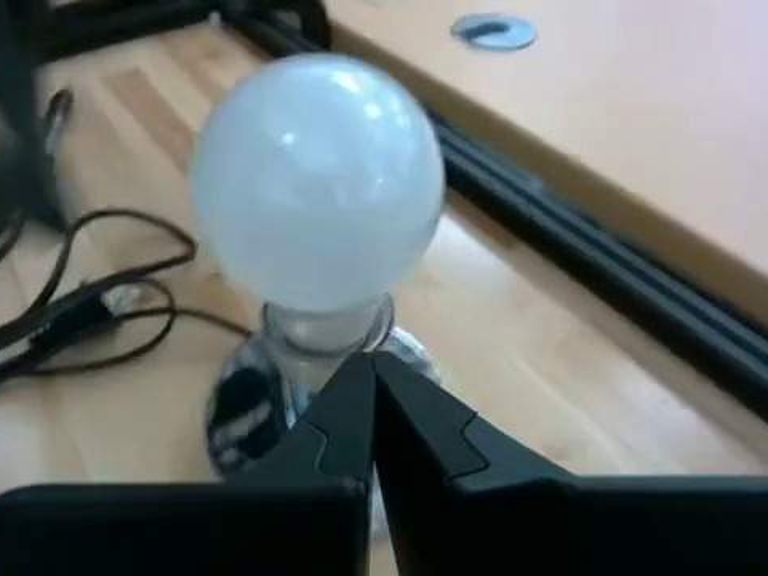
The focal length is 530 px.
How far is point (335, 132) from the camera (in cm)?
11.8
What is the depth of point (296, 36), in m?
0.44
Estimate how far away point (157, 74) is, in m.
0.43
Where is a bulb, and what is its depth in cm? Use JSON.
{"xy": [317, 168], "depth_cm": 11.7}
